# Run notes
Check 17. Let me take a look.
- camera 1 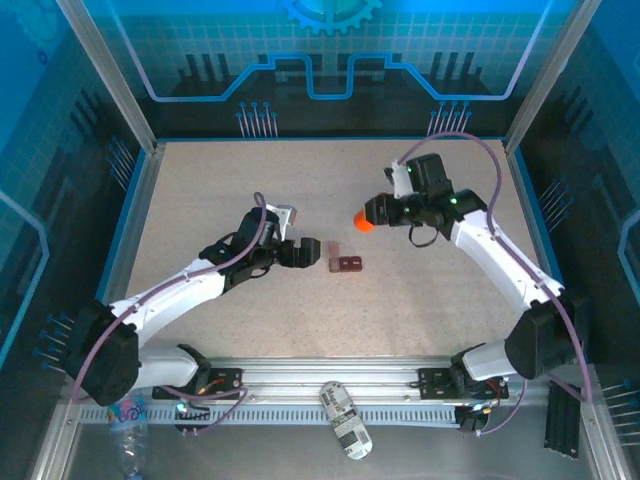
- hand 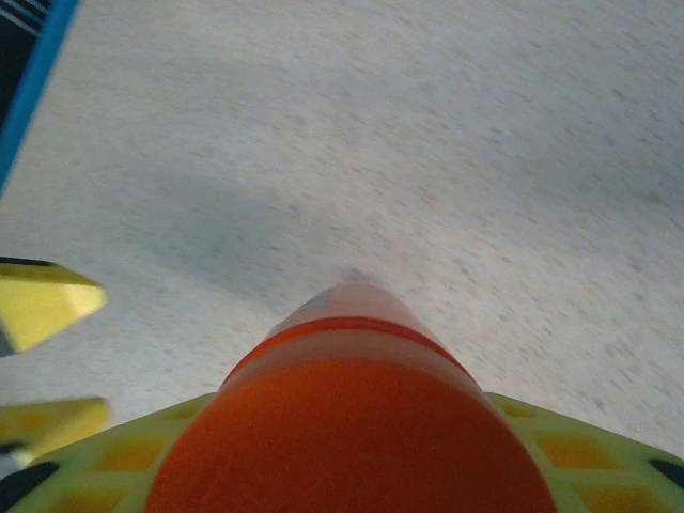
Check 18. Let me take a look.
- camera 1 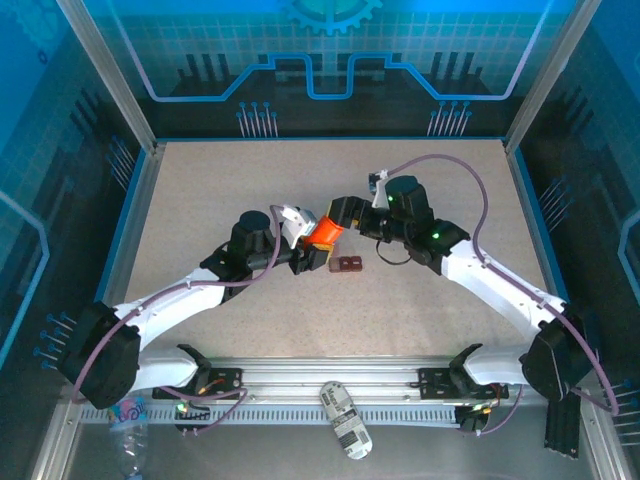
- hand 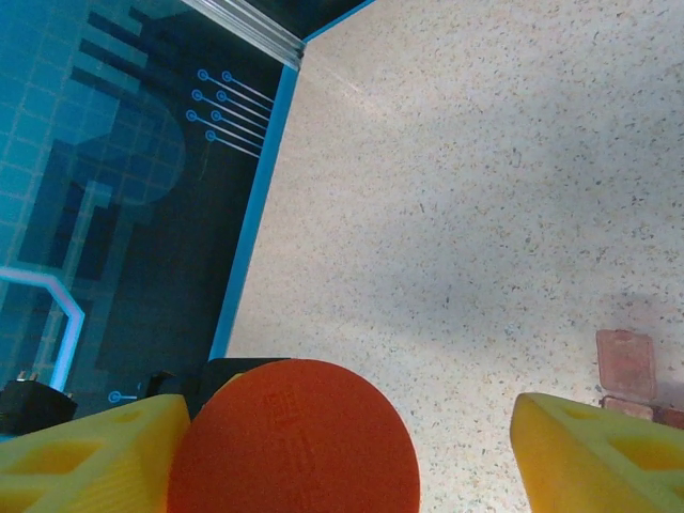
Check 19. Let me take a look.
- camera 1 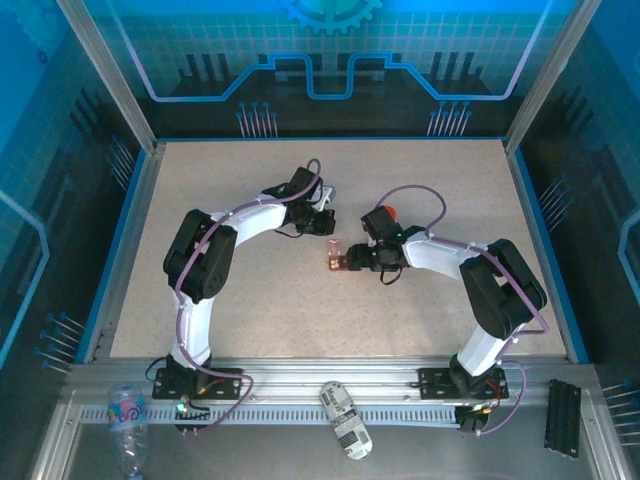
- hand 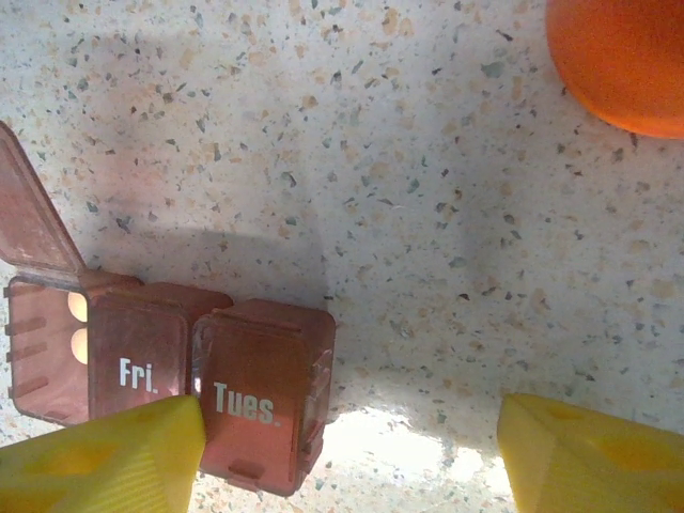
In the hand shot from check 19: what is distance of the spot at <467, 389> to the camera roughly 10.0 centimetres
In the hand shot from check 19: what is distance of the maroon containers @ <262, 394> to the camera roughly 8.9 centimetres
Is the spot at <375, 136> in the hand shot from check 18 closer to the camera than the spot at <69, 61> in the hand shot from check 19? no
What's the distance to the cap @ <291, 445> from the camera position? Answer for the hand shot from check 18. roughly 9.4 centimetres
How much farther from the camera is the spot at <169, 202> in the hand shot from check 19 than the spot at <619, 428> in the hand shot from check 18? 4.5 centimetres
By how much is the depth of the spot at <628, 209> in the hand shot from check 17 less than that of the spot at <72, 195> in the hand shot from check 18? 33.2 centimetres
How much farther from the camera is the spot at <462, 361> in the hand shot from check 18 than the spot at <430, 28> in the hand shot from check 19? 25.4 centimetres
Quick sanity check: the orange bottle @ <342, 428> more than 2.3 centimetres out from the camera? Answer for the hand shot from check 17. yes
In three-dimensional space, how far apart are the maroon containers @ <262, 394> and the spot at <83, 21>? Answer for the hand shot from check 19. roughly 11.5 centimetres
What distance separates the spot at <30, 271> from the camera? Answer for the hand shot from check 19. roughly 10.4 centimetres
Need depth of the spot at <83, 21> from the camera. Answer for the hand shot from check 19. roughly 11.7 centimetres
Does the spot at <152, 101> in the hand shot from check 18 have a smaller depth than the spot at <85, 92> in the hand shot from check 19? no
